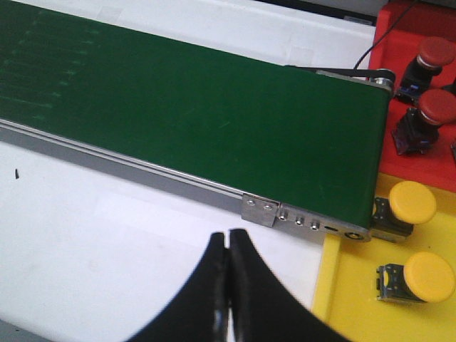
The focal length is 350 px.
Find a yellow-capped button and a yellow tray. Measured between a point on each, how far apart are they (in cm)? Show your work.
Yellow-capped button: at (429, 278), depth ≈ 26.9 cm
Yellow tray: at (345, 303), depth ≈ 33.3 cm
Difference in the image plane ≈ 6.1 cm
Depth difference = 33.3 − 26.9 = 6.4 cm
Total distance = √(difference in the image plane² + depth difference²) = √(6.1² + 6.4²) = 8.8 cm
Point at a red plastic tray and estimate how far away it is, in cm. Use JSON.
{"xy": [432, 169], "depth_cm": 39.0}
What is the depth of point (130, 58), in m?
0.379
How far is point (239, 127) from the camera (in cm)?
34.0
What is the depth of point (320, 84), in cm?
36.0
